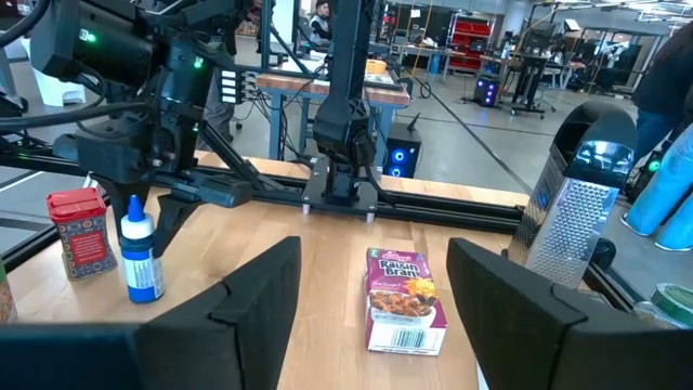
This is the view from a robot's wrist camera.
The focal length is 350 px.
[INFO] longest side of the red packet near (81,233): 9.9 cm
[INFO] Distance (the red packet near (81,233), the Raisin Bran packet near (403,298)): 34.6 cm
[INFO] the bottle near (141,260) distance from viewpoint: 34.8 cm
